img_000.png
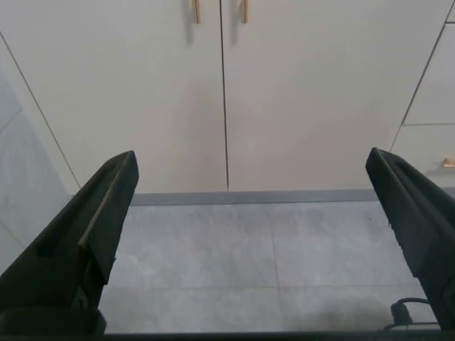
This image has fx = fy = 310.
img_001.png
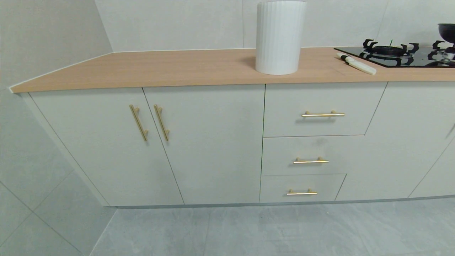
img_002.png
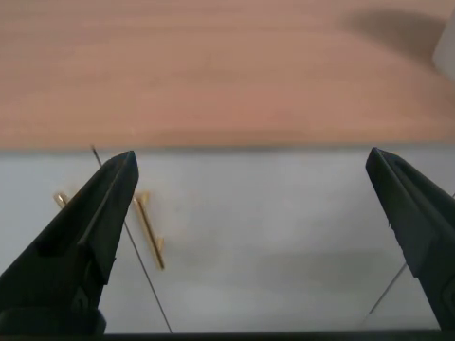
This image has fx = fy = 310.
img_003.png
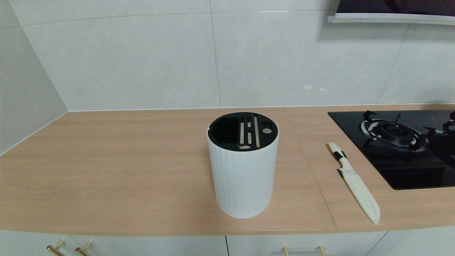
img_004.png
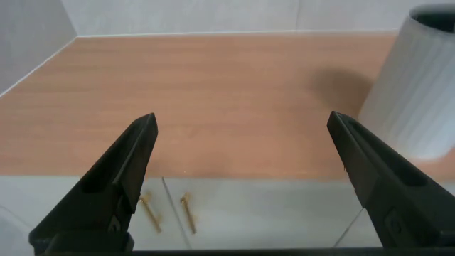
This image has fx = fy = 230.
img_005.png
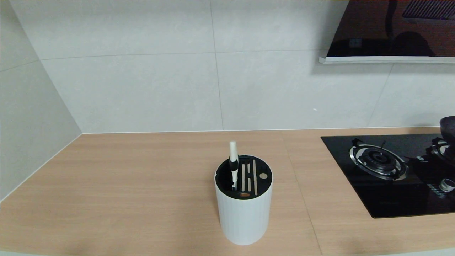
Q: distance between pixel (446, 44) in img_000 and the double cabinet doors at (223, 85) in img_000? It's about 42 cm.
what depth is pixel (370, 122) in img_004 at Pixel (370, 122) in img_004 sits about 36 cm away.
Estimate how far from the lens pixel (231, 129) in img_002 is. Approximately 24 cm.
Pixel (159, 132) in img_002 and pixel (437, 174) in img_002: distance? It comes to 26 cm.
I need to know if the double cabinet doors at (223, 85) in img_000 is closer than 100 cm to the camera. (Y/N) Y
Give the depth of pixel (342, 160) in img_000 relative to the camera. About 79 cm from the camera.
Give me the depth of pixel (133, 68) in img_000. About 61 cm from the camera.
